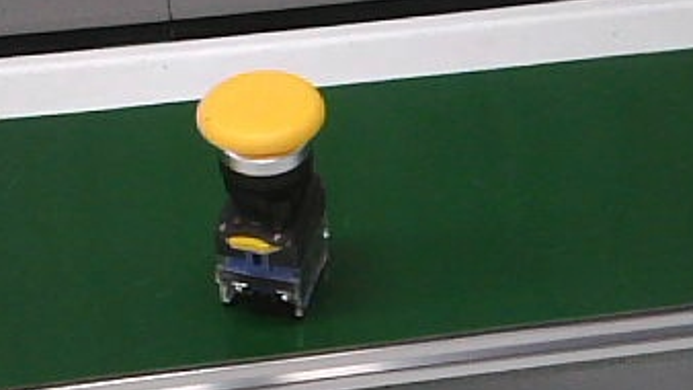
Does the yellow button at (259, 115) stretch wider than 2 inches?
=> no
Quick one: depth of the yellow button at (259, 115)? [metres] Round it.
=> 0.29 metres
